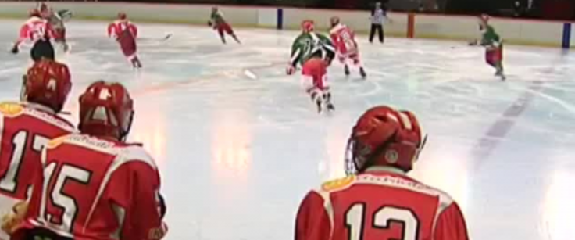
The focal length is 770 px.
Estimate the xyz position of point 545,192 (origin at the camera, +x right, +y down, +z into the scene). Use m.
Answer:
(1.69, 0.47, 5.07)

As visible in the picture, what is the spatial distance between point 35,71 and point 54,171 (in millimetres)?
431

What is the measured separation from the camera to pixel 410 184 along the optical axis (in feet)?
5.21

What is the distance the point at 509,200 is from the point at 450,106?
12.6 feet

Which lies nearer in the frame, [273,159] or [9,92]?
[273,159]

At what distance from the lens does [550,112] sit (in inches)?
330

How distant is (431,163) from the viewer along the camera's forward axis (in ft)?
19.2

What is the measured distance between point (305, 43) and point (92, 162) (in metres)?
6.59

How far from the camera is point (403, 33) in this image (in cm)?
1898

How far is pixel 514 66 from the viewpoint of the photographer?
12.9 m

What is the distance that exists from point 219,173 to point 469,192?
66.4 inches

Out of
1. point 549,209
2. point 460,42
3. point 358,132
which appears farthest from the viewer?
point 460,42

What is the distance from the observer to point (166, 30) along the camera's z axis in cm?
1948

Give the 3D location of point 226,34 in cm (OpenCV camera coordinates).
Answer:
(-143, -203, 1800)

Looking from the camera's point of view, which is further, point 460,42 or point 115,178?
point 460,42

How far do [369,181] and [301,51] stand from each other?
6.76 metres

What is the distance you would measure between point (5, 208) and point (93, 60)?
34.9 feet

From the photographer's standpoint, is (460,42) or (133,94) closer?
(133,94)

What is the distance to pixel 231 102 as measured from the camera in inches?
336

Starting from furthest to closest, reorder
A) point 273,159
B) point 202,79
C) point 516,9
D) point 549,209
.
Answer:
point 516,9
point 202,79
point 273,159
point 549,209

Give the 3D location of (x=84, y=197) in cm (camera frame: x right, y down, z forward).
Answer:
(-48, 18, 180)

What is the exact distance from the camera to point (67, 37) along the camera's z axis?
657 inches

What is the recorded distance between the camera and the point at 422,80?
10775 mm
